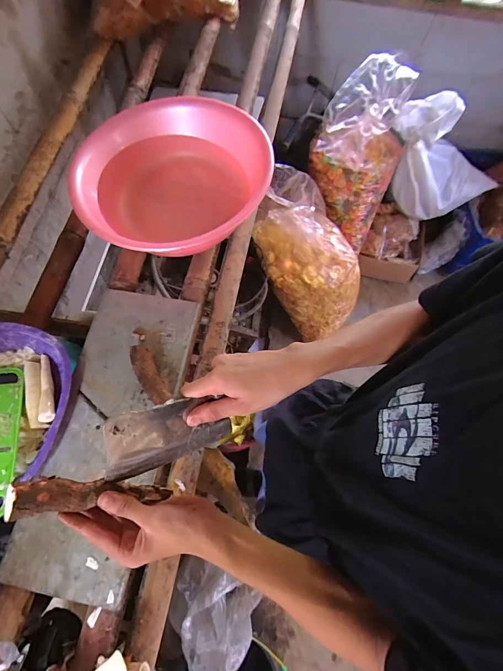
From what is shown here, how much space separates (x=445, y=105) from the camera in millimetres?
1344

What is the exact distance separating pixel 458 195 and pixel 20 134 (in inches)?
66.89

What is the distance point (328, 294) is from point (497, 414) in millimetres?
1228

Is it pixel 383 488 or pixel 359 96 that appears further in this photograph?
pixel 359 96

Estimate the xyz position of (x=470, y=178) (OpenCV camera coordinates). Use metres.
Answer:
(0.978, -0.698, 1.633)

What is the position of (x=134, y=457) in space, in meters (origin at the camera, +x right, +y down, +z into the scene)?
(-0.124, 0.129, 0.352)

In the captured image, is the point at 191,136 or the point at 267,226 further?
the point at 267,226

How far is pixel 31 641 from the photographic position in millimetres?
730

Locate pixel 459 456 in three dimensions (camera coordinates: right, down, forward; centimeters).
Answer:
(14.8, 8.7, 24.8)

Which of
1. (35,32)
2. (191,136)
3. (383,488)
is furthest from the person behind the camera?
(35,32)

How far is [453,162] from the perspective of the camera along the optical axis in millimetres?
1608

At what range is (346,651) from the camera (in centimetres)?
34.1

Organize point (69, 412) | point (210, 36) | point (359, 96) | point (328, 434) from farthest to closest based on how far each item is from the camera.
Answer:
1. point (359, 96)
2. point (210, 36)
3. point (69, 412)
4. point (328, 434)

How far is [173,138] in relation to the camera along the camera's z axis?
0.823 m

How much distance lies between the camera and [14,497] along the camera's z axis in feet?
0.945

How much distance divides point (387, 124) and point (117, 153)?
0.992 m

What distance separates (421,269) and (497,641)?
1.866 m

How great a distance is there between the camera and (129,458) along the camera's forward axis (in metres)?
0.350

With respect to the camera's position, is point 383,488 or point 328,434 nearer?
point 383,488

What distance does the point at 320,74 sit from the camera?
63.73 inches

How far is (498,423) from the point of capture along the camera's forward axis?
23.2 centimetres

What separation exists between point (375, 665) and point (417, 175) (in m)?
1.736

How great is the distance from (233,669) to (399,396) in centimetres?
100.7
